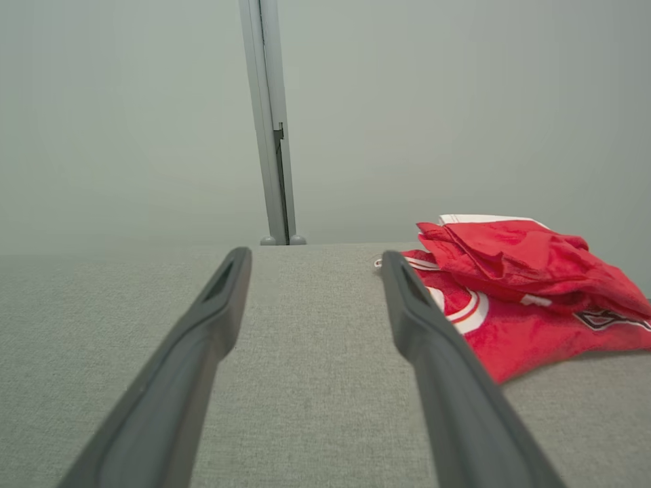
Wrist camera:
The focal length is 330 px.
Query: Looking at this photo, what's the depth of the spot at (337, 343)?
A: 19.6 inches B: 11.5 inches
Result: B: 11.5 inches
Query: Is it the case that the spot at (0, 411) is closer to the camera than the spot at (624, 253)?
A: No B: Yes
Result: B: Yes
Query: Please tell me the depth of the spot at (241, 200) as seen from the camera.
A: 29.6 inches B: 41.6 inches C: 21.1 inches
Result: A: 29.6 inches
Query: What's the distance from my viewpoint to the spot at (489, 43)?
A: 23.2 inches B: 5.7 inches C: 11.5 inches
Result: A: 23.2 inches
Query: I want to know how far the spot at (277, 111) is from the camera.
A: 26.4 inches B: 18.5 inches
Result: A: 26.4 inches
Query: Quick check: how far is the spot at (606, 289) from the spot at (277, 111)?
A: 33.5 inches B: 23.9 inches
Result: B: 23.9 inches
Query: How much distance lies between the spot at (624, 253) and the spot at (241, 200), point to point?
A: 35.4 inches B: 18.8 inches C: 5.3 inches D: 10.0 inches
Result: A: 35.4 inches
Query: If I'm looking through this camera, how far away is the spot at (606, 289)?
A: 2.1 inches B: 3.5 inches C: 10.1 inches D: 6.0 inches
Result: C: 10.1 inches
